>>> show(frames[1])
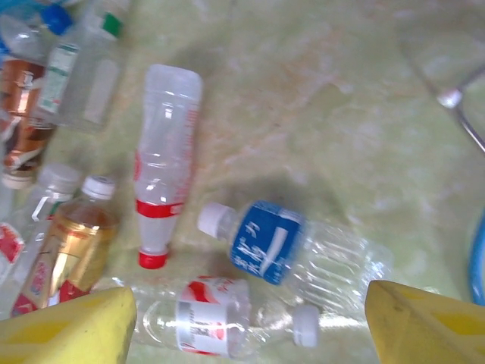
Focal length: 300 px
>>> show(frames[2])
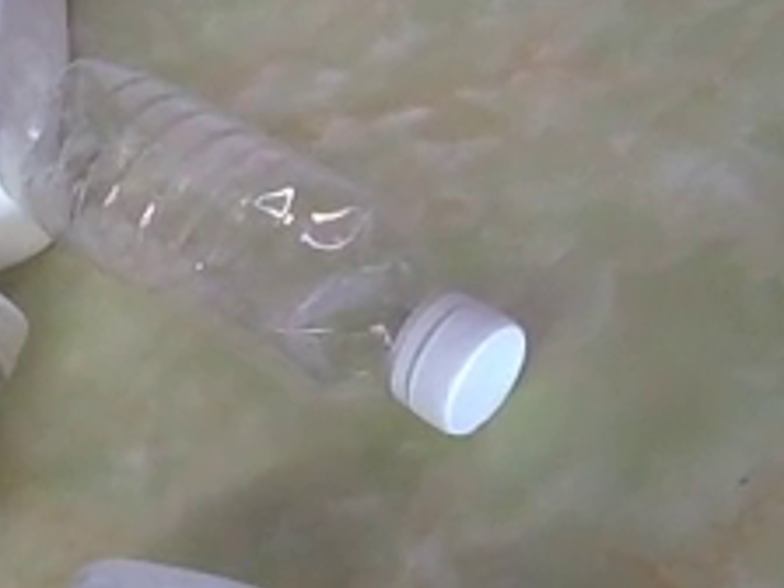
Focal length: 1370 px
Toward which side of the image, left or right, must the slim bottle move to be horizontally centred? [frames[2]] right
